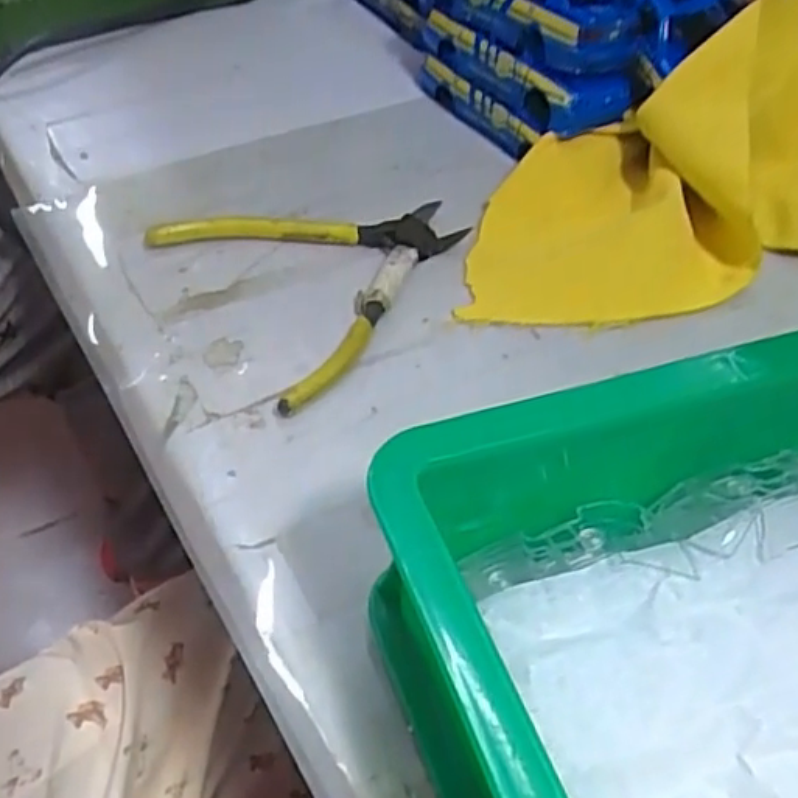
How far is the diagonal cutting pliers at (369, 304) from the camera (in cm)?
41.6
